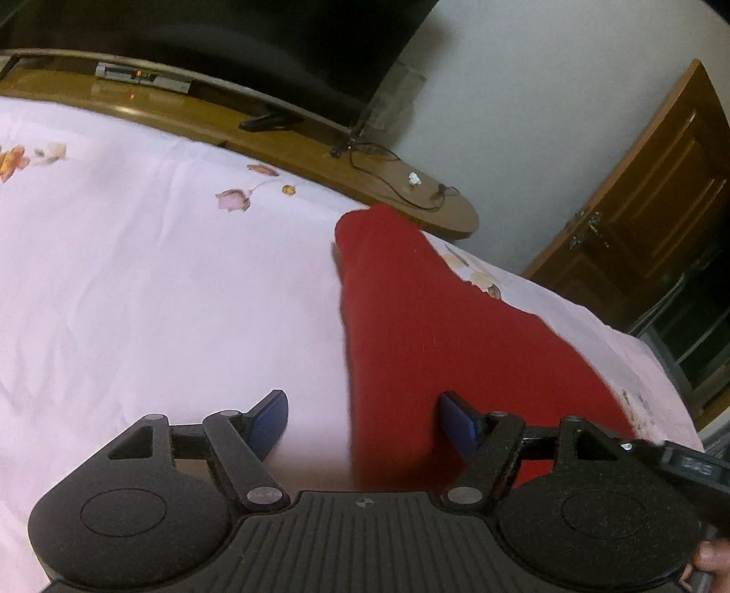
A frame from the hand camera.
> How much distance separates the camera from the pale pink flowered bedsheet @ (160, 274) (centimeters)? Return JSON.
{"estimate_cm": 17.2}
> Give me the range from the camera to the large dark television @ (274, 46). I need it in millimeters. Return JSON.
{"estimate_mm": 533}
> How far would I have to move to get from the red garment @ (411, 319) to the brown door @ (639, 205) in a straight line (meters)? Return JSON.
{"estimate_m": 1.462}
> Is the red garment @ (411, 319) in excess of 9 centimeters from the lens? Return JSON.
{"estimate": true}
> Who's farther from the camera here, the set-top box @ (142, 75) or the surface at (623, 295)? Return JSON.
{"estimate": "surface at (623, 295)"}
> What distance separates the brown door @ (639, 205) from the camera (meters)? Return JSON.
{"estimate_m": 1.019}
